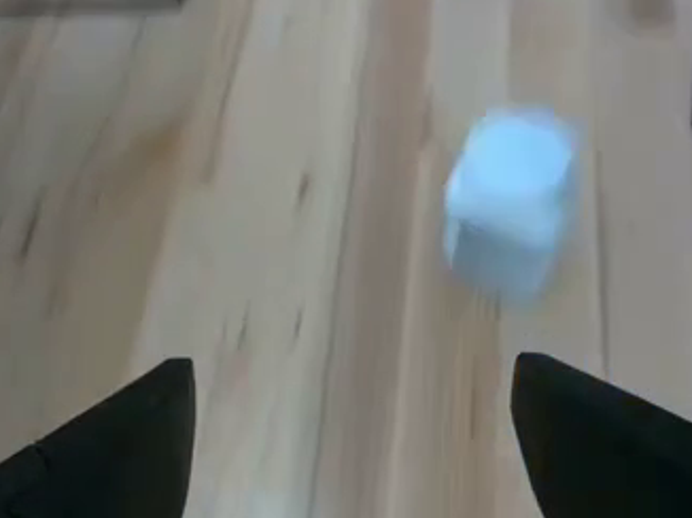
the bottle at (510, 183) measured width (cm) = 5
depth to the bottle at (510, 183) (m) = 0.25
